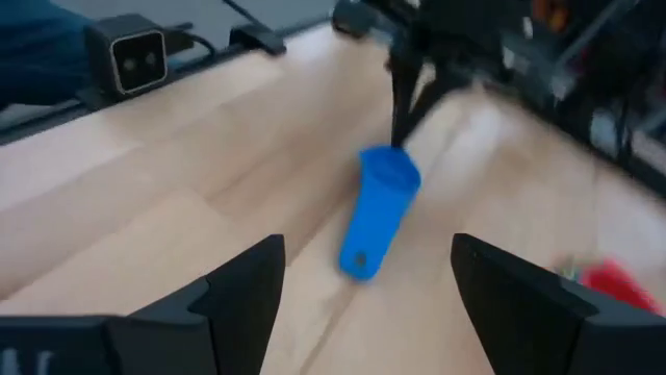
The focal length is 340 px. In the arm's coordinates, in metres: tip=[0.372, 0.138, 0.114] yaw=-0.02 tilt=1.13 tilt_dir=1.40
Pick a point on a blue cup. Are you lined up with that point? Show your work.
Blue cup: pixel (389, 172)
Where the gripper would land if lowered straight down: (292, 353)
Error right in the image ≈ 0.065 m
Error up in the image ≈ 0.141 m
Image right, in the arm's axes = (cos(yaw), sin(yaw)) = (cos(-0.02), sin(-0.02)) = (1.000, -0.020)
Image up, in the arm's axes = (-sin(yaw), cos(yaw)) = (0.020, 1.000)
Move = error right × image right + error up × image up = 0.065 × (1.000, -0.020) + 0.141 × (0.020, 1.000) = (0.068, 0.140) m
Goal = tip + move = (0.372, 0.138) + (0.068, 0.140) = (0.440, 0.278) m
Length of the move = √(0.068² + 0.140²) = 0.156 m
Lined up (within 0.02 m)? 0.156 ≥ 0.02, so no
